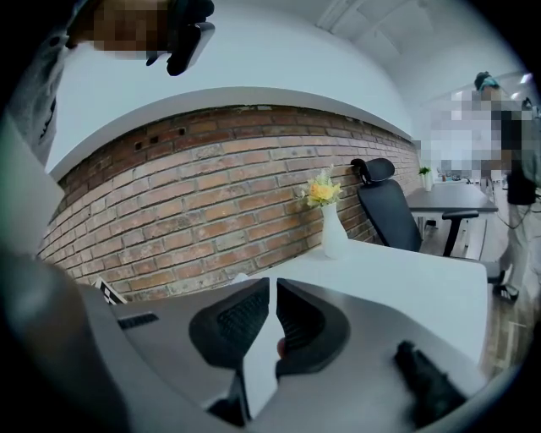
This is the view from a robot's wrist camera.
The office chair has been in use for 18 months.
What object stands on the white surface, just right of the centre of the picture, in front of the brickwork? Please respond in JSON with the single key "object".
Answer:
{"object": "white vase with yellow flowers"}
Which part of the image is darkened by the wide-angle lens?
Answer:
The corners.
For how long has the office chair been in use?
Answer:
18 months.
What's the depth of point (247, 177) in this frame? [centimetres] Format: JSON
Answer:
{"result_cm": 48.0}
Can you estimate how far the black office chair located at (385, 203) is from the brick wall located at (211, 195)? [centimetres] Format: JSON
Answer:
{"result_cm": 81.4}
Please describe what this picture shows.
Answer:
A wide-angle view from a gripper shows its dark jaws above a work surface, with a vase of flowers, a brick wall and an office area beyond.
